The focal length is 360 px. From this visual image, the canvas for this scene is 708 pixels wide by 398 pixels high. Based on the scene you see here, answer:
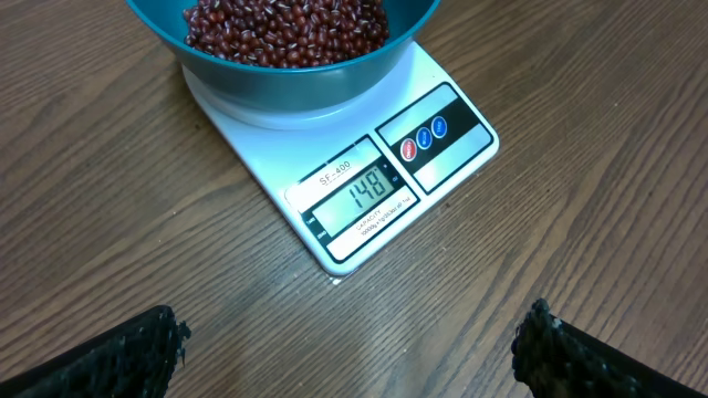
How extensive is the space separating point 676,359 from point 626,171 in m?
0.131

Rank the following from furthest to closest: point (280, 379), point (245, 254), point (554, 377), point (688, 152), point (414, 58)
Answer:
point (688, 152), point (414, 58), point (245, 254), point (280, 379), point (554, 377)

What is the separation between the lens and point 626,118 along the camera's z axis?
286 millimetres

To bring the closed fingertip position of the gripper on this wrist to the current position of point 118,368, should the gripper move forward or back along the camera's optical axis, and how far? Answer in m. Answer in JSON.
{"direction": "back", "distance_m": 0.022}

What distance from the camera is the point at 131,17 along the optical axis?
27.4 centimetres

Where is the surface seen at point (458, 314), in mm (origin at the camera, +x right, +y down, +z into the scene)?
(64, 72, 225)

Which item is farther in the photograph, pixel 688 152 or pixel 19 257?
pixel 688 152

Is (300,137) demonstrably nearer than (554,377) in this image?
No

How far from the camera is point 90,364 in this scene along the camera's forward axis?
6.6cm

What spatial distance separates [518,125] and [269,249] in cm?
20.5

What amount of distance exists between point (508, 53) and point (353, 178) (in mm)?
181

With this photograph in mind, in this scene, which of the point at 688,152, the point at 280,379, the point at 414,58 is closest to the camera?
the point at 280,379

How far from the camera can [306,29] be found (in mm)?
209

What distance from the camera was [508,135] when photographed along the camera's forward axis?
0.271 m

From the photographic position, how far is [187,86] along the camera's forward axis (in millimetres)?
258

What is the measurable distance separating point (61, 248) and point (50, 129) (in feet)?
0.276

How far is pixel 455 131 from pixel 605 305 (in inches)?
6.01

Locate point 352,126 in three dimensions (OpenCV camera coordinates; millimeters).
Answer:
(-2, -48, 235)

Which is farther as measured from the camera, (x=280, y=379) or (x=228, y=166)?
(x=228, y=166)

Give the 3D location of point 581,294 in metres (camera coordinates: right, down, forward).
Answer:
(0.149, 0.063, 0.236)

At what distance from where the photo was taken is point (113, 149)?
0.238 metres

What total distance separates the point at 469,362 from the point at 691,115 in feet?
0.916

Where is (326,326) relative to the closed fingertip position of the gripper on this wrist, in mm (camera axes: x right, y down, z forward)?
(-16, 42, 119)

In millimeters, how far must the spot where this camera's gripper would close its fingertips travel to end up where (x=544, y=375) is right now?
49

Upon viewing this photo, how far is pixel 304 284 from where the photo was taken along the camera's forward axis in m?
0.221

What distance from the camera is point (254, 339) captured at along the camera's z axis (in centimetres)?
20.9

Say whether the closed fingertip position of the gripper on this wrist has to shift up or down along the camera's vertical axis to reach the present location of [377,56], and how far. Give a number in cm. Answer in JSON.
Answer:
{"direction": "up", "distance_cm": 9.7}
